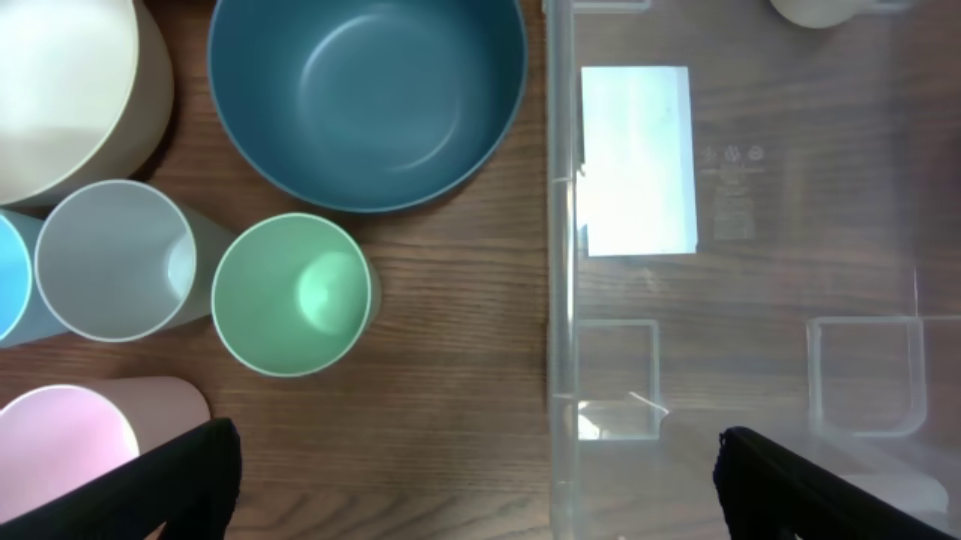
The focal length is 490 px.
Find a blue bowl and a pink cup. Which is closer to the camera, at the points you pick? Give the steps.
Blue bowl: pixel (367, 98), depth ≈ 31.7 cm
Pink cup: pixel (75, 441), depth ≈ 26.9 cm
Comparison: 26.9 < 31.7
Answer: pink cup
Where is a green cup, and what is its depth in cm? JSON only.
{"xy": [292, 293], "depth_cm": 30.2}
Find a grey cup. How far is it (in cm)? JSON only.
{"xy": [119, 258], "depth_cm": 27.4}
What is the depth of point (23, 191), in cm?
30.6
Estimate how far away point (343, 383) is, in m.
0.312
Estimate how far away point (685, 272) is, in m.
0.314
